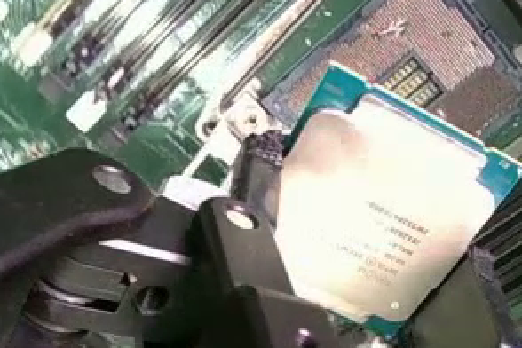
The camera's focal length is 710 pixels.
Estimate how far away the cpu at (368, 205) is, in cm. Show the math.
Real size ≈ 4.4 cm
Edge pixels: (282, 159), (460, 255)
Apparent size = √((460 - 282)² + (255 - 159)²) = 202 px
Distance = focal length × real size / apparent size = 710 × 4.4 / 202 = 15.5 cm
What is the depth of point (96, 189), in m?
0.103
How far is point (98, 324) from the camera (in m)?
0.106
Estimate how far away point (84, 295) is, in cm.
10.5
